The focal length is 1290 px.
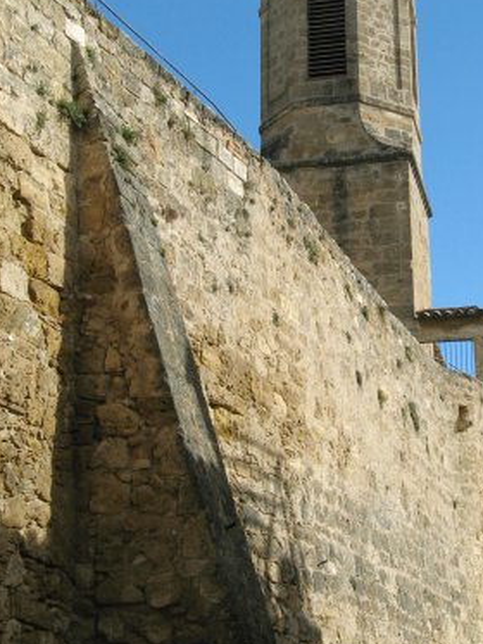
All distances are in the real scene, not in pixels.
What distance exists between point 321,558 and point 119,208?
430 cm

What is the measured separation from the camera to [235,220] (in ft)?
32.3

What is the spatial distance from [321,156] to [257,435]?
16196 mm

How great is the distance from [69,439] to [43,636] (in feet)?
3.64

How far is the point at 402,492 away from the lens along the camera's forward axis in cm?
1411

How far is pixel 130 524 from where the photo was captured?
7028 mm

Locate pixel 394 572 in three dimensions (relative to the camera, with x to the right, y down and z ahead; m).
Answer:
(1.56, 2.55, 13.17)

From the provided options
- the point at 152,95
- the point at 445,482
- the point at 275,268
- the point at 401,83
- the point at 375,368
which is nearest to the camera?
the point at 152,95

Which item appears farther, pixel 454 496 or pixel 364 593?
pixel 454 496

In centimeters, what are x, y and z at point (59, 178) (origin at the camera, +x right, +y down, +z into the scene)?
(-106, -83, 751)

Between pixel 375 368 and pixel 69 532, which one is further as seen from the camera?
pixel 375 368

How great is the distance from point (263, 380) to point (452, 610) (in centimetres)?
732

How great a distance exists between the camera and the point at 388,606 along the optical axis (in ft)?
41.5

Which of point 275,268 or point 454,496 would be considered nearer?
point 275,268

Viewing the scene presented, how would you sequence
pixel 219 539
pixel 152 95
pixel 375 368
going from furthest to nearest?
pixel 375 368 → pixel 152 95 → pixel 219 539

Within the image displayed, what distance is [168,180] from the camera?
8804mm

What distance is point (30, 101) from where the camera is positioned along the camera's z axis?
7.32m

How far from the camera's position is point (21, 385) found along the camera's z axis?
6829 mm

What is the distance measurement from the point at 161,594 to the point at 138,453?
0.77m

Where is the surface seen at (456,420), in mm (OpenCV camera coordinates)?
(2996, 1372, 17943)

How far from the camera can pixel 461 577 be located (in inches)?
672

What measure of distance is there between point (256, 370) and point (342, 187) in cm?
1587

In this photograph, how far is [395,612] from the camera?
1292 cm
